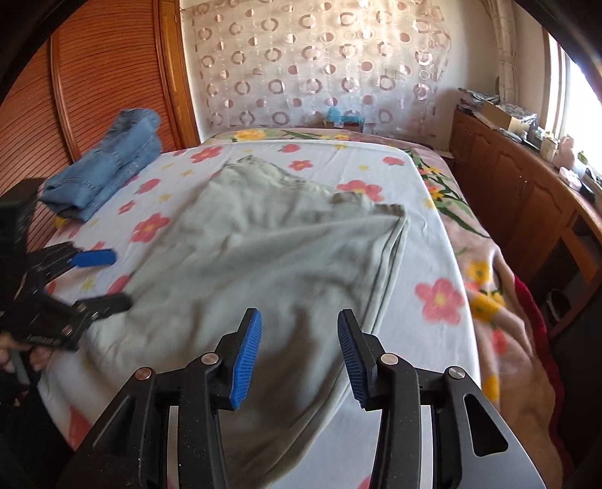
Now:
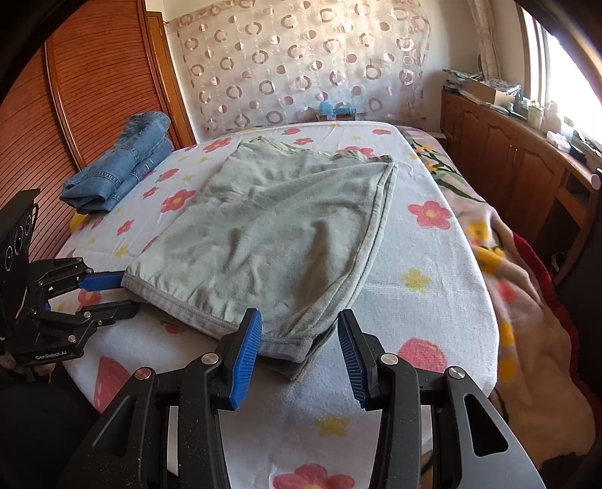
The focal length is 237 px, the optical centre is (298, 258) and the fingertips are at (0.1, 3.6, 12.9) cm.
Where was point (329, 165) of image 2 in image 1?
[326, 213]
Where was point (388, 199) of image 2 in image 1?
[393, 277]
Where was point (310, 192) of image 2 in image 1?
[296, 256]
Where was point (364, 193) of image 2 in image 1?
[365, 268]
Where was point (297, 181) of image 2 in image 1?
[282, 235]
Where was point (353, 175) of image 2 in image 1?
[354, 234]
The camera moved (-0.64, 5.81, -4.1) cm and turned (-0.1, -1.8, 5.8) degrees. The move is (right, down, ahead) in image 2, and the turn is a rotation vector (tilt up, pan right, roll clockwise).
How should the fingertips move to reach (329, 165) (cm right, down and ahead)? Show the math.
In image 1: (326, 213)
Lens distortion: too large to triangulate
Depth ≈ 25.9 cm
Right of the camera ≈ 3.6 cm
Down from the camera ≈ -10.8 cm
From the fingertips = (right, down, depth) - fingertips = (3.6, -10.8, 25.9) - (0.1, 3.6, 12.9) = (3.5, -14.4, 13.0) cm
If I closed now, would that point be between the fingertips? no
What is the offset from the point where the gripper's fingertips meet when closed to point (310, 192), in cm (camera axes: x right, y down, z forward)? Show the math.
In image 1: (296, 256)
Lens distortion: small
Without the rotation = (296, 256) rotated by (0.1, 1.8, -5.8) degrees = (303, 255)
Parallax in y = 255 - 192 = 63 px
Pixels from centre = 255 - 258 = -3 px
Depth = (focal length × move down - pixels from centre × move ahead) / parallax = (237 × 5.81 - (-3) × (-4.1)) / 63 = (1376.97 - 12.3) / 63 = 1364.67 / 63 = 21.7 cm
Right of the camera ≈ 1.1 cm
Down from the camera ≈ -6.3 cm
From the fingertips = (right, down, depth) - fingertips = (1.1, -6.3, 21.7) - (0.1, 3.6, 12.9) = (1.0, -9.9, 8.8) cm
If I closed now, would that point be between the fingertips? no
